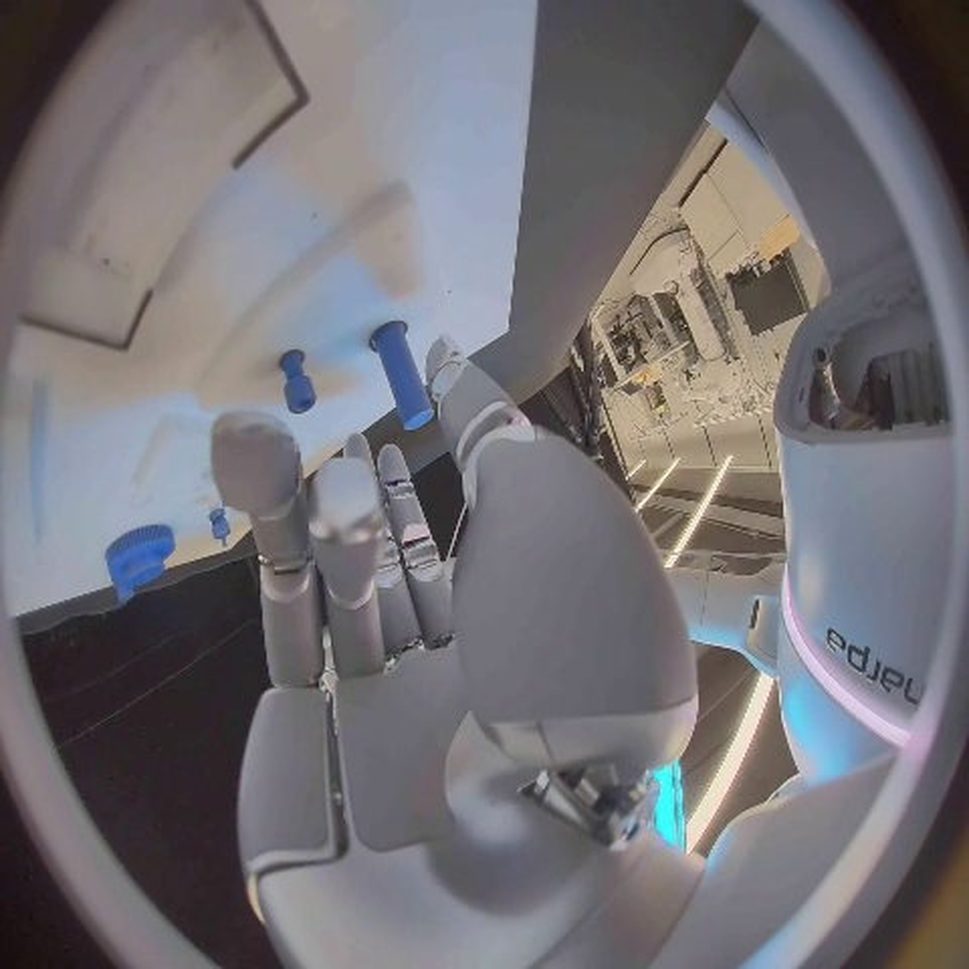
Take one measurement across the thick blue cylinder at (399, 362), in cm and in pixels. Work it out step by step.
Real size ~ 4.6 cm
Opposite edges: (384, 325), (423, 422)
Size in the image = sqrt((423 - 384)**2 + (422 - 325)**2) = 105 px
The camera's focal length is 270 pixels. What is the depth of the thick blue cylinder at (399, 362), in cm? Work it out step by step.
Distance from the camera = focal length * real size / size in the image = 270 * 4.6 / 105 = 11.8 cm
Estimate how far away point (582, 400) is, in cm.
70.5
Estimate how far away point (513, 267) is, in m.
0.15
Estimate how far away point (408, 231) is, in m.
0.09
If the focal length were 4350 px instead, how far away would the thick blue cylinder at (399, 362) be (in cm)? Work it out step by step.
Distance from the camera = focal length * real size / size in the image = 4350 * 4.6 / 105 = 190.6 cm
